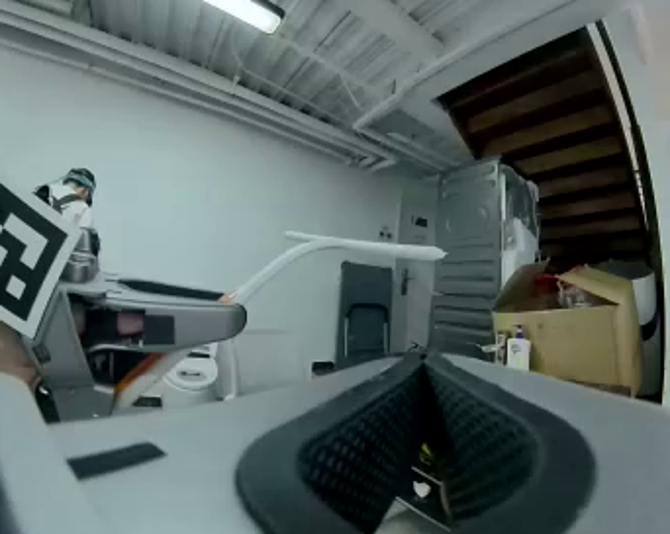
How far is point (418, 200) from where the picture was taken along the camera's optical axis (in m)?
3.816

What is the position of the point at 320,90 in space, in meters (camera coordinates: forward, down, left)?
(2.566, -1.655, 0.215)

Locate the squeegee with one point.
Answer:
(332, 247)

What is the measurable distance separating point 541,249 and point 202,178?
353.3cm

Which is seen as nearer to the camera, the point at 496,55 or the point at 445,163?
the point at 496,55

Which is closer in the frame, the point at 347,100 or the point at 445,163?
the point at 347,100

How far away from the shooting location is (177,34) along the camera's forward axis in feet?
6.507

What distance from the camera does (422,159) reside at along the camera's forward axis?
10.033 ft

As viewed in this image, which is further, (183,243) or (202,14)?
(183,243)

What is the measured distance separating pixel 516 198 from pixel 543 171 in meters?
0.848

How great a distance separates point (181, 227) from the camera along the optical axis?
8.624 feet

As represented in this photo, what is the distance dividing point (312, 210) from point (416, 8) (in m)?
2.152

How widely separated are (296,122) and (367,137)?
0.771 metres

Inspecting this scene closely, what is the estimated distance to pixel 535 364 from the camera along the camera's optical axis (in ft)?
3.219

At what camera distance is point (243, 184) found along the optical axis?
285.9cm

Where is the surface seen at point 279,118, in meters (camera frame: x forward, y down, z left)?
(2.655, -1.377, 0.588)

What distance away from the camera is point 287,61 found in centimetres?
222.0

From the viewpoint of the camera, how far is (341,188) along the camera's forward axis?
3307 millimetres
